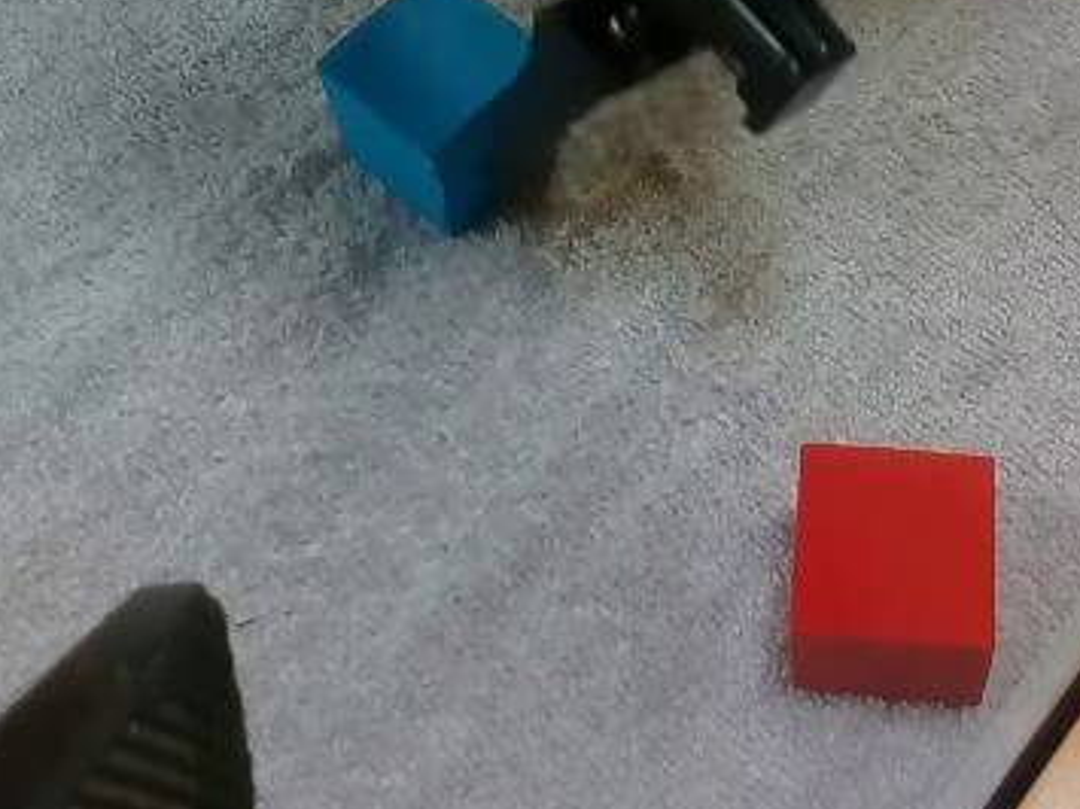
Looking at the red cube at (895, 567), how wide is it? -> I'd estimate 36 mm.
which of the blue cube at (430, 95) and the red cube at (895, 567) does the camera see from farther away -> The more distant is the blue cube.
Estimate how far the red cube at (895, 567) lies from the blue cube at (430, 95) in the physical scene. -> Best guess: 151 mm.
